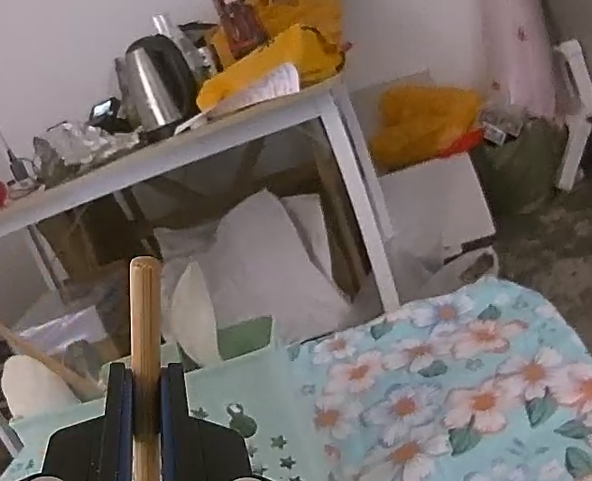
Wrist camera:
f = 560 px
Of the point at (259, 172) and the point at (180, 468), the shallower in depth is the point at (180, 468).
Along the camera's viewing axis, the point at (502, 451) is 0.34 meters out.
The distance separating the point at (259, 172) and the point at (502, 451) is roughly 1.65 meters.
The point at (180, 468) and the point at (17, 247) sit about 2.40 meters from each other.
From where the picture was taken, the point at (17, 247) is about 2.18 meters away.
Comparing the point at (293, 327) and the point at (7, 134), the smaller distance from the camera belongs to the point at (293, 327).
